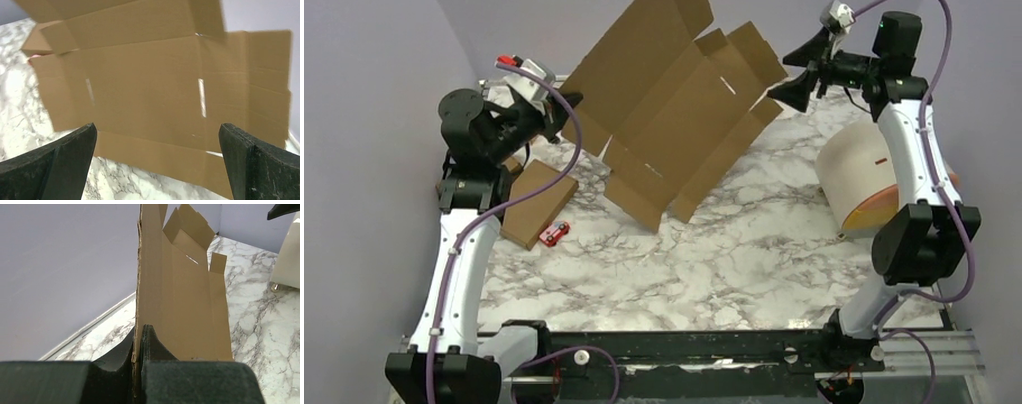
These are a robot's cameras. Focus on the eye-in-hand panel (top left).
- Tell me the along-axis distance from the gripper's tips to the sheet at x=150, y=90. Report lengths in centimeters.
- 14.3 cm
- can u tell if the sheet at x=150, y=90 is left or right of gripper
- Left
